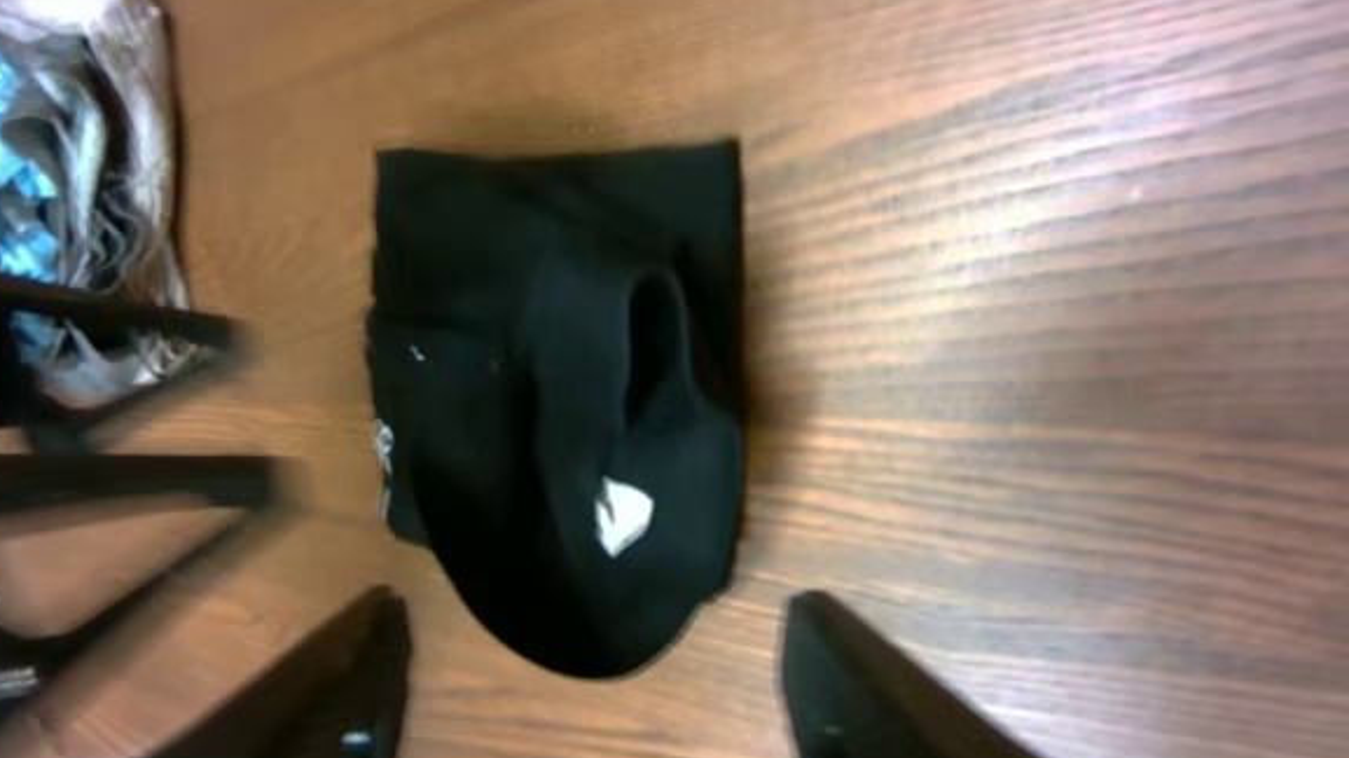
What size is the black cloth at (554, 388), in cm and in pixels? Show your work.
Physical span: about 23.1 cm
Edges: (552, 157), (558, 669)
Apparent span = sqrt((558 - 552)^2 + (669 - 157)^2) = 512 px
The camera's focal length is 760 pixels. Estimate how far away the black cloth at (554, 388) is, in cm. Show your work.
Depth = focal length * physical span / apparent span = 760 * 23.1 / 512 = 34.3 cm
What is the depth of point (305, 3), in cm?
45.3
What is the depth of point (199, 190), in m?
0.542
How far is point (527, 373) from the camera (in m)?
0.334
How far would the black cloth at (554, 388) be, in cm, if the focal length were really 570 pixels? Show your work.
Depth = focal length * physical span / apparent span = 570 * 23.1 / 512 = 25.7 cm
